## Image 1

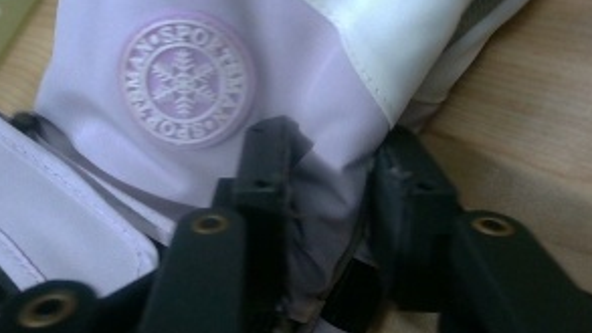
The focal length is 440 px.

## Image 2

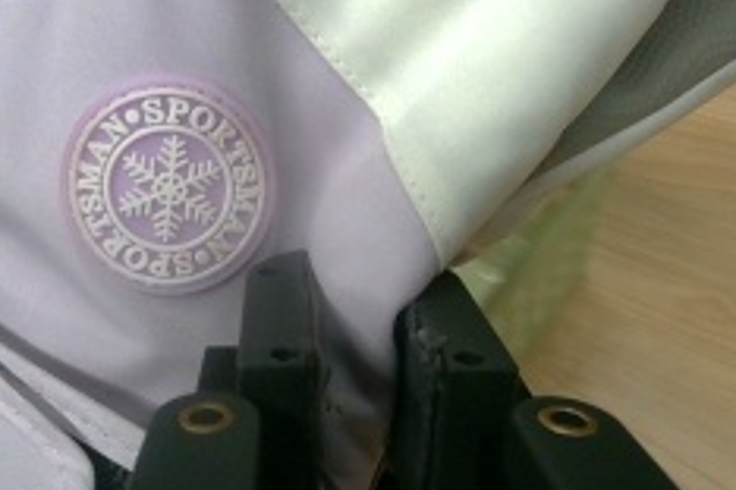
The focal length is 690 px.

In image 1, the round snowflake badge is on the left.
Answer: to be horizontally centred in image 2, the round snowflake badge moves right.
